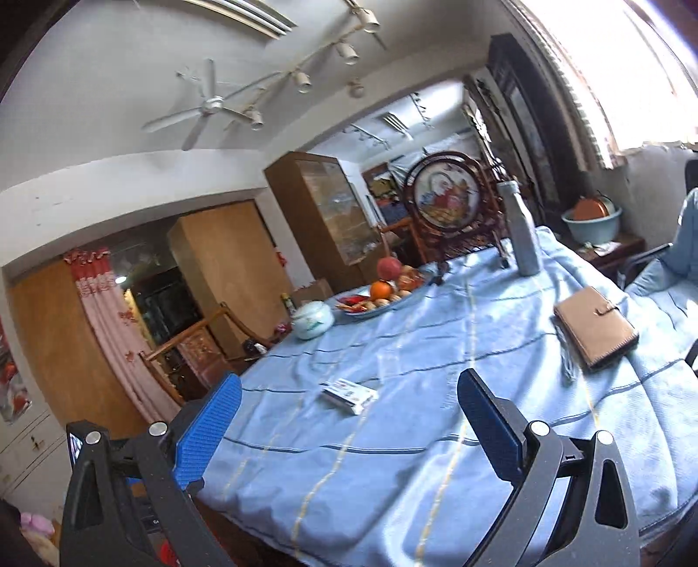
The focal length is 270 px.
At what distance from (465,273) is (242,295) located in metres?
2.157

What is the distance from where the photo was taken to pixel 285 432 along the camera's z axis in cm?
39.4

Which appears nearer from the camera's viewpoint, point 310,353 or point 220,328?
point 310,353

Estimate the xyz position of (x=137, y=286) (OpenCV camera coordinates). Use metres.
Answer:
(-3.107, -0.135, 2.990)

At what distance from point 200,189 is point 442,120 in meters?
4.212

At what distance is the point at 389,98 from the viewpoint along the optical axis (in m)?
2.045

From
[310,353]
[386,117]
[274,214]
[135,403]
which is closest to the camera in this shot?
[310,353]

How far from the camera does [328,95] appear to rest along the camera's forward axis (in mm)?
2135

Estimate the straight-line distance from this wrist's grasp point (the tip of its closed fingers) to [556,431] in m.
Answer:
0.227

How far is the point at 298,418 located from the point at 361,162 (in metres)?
5.154

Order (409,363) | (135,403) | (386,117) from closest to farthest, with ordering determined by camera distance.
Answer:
(409,363), (135,403), (386,117)

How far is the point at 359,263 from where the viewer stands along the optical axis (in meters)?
2.703

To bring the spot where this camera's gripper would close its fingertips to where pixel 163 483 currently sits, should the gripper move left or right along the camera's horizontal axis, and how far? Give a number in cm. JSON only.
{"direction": "left", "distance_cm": 4.8}

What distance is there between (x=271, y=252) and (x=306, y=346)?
7.679 ft

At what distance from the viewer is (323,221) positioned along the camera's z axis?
2650mm

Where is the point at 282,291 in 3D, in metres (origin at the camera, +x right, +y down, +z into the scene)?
(-0.748, -0.049, 2.872)

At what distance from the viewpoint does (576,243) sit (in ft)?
3.411

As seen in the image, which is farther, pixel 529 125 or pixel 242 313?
pixel 242 313

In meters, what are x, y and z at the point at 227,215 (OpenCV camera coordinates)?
(-1.278, -0.826, 2.464)

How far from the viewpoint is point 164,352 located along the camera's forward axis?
0.903 m

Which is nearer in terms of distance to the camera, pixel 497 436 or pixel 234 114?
pixel 497 436

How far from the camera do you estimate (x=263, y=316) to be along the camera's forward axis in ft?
8.354

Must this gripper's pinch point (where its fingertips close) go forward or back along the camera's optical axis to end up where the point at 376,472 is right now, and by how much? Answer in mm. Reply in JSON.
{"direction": "forward", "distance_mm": 120}

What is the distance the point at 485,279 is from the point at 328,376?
45.2 centimetres

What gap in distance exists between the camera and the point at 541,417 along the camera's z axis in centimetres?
20.7

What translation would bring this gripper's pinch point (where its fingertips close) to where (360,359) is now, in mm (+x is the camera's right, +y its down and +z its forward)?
(18, 95, 416)

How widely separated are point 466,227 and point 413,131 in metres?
4.517
